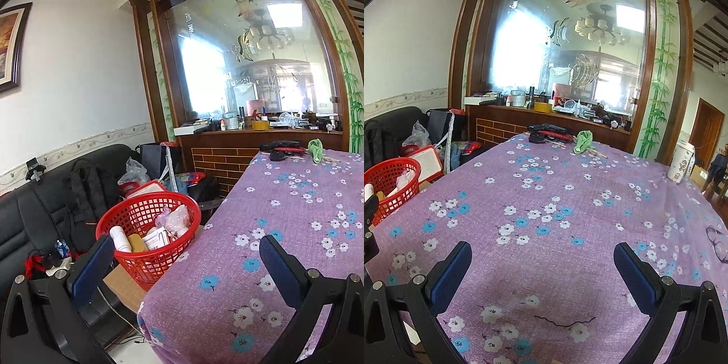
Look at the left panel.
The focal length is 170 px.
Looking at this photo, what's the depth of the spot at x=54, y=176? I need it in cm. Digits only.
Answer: 89.4
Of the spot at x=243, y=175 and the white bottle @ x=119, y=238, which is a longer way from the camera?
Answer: spot at x=243, y=175
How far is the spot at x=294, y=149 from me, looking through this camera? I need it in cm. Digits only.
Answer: 60.5
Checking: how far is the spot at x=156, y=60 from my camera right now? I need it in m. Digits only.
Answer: 1.303
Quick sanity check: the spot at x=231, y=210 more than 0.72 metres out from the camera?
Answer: no
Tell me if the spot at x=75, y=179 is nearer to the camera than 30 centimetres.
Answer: no
